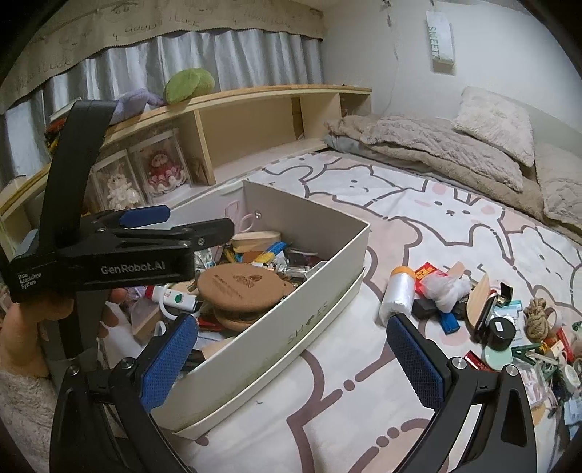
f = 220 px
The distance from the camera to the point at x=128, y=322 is 25.7 centimetres.
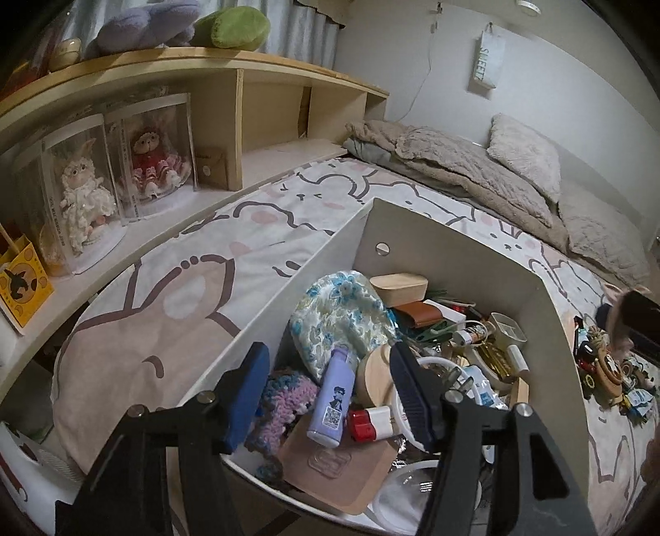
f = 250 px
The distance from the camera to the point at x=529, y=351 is 22.7 centimetres.
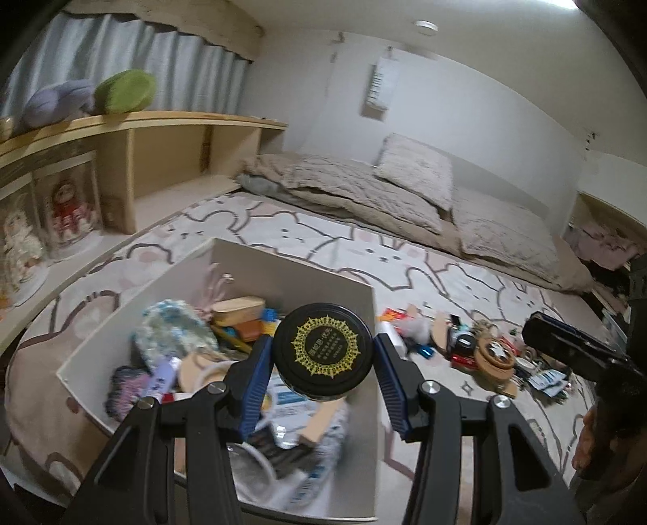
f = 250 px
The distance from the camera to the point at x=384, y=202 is 92.4 centimetres.
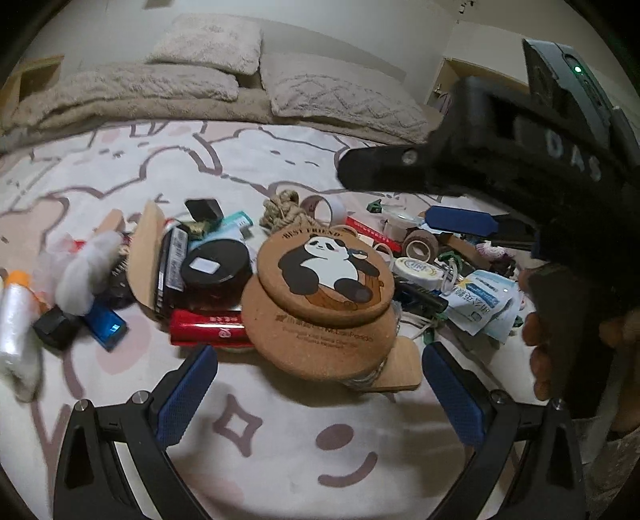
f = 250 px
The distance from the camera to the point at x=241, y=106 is 53.1 centimetres.
